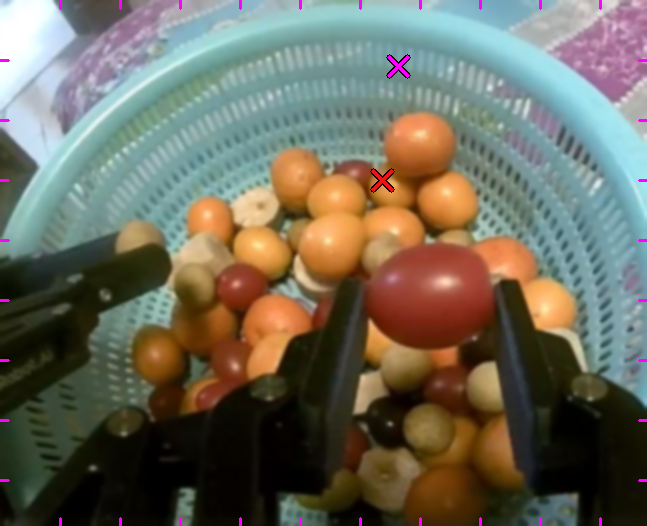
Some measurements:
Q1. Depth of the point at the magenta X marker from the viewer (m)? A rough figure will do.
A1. It's about 0.28 m away.

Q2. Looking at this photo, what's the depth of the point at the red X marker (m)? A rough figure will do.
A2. Roughly 0.30 m.

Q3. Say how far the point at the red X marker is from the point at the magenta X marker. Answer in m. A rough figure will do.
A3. I'd say 0.07 m.

